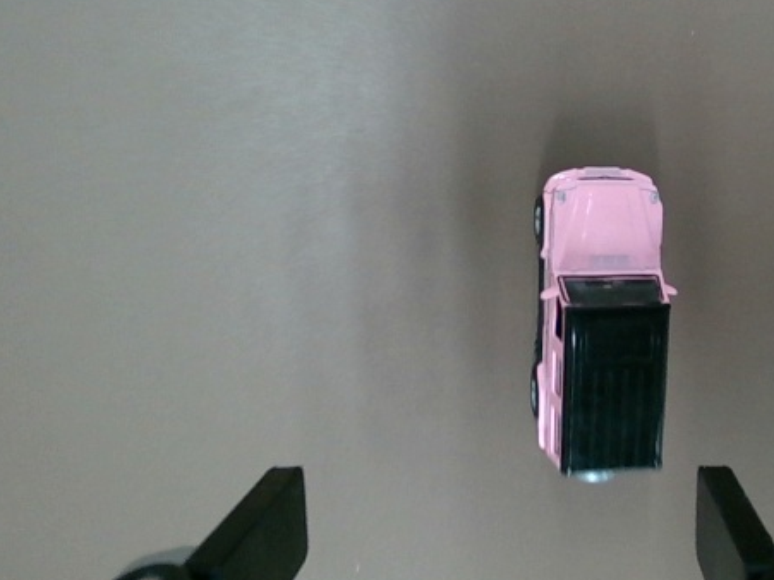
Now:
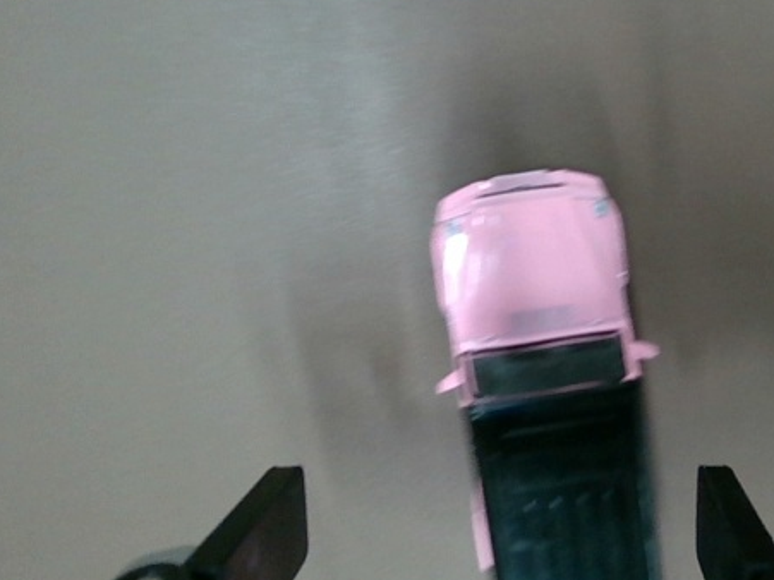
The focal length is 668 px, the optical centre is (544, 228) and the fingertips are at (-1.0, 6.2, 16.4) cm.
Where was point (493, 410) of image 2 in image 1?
[580, 311]
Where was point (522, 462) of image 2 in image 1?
[592, 345]
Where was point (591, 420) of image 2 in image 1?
[640, 324]
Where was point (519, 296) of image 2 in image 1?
[598, 244]
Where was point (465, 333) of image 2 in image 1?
[562, 264]
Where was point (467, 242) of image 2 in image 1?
[570, 207]
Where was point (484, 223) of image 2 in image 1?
[582, 196]
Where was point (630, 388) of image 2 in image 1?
[665, 309]
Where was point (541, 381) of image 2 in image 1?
[608, 298]
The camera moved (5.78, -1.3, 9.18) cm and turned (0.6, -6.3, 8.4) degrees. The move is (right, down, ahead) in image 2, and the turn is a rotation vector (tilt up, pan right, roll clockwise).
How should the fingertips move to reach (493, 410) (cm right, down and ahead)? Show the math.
Match in image 1: (580, 311)
Lens distortion: small
Corrected for the turn = (580, 311) rotated by (-0.6, 6.3, -8.4) degrees = (667, 308)
Shift in x = 667 − 493 = 174 px
Pixels from centre = 667 − 544 = 123 px
Depth = (focal length × move right − pixels from centre × move ahead) / shift = (668 × 5.78 − 123 × 9.18) / 174 = (3861.04 − 1129.14) / 174 = 2731.9 / 174 = 15.7 cm
Right of the camera = (x − centre x) × depth / focal length = (493 − 544) × 15.7 / 668 = -1.2 cm
Down from the camera = (y − centre y) × depth / focal length = (410 − 228) × 15.7 / 668 = 4.3 cm
Offset = (right, down, depth) − fingertips = (-1.2, 4.3, 15.7) − (-1.0, 6.2, 16.4) = (-0.2, -1.9, -0.7) cm
Would the fingertips close on that exact spot? no
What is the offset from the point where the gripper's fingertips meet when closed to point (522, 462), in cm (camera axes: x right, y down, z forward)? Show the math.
Match in image 1: (592, 345)
Lens distortion: small
Corrected for the turn = (592, 345) rotated by (-0.6, 6.3, -8.4) degrees = (684, 340)
Shift in x = 684 − 522 = 162 px
Pixels from centre = 684 − 544 = 140 px
Depth = (focal length × move right − pixels from centre × move ahead) / shift = (668 × 5.78 − 140 × 9.18) / 162 = (3861.04 − 1285.2) / 162 = 2575.84 / 162 = 15.9 cm
Right of the camera = (x − centre x) × depth / focal length = (522 − 544) × 15.9 / 668 = -0.5 cm
Down from the camera = (y − centre y) × depth / focal length = (462 − 228) × 15.9 / 668 = 5.6 cm
Offset = (right, down, depth) − fingertips = (-0.5, 5.6, 15.9) − (-1.0, 6.2, 16.4) = (0.5, -0.6, -0.5) cm
Would the fingertips close on that exact spot? yes
